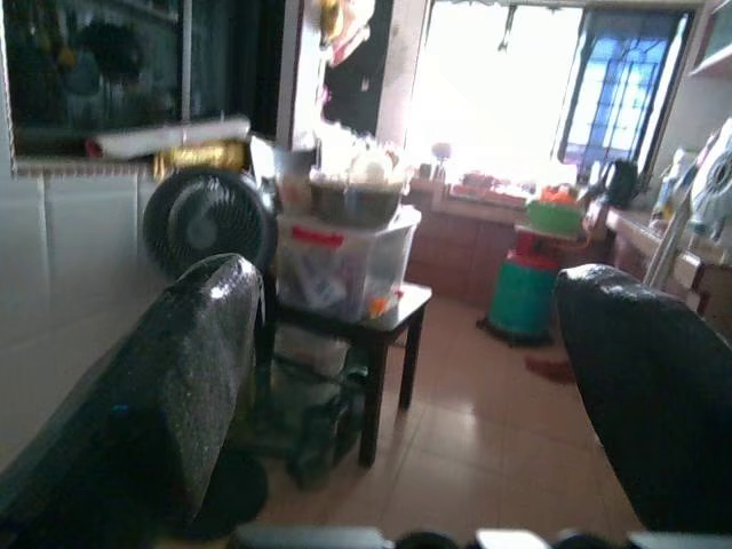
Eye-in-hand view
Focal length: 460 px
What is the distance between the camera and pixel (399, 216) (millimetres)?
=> 1329
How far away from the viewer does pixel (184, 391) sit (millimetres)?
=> 66
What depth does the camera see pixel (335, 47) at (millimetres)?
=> 1655
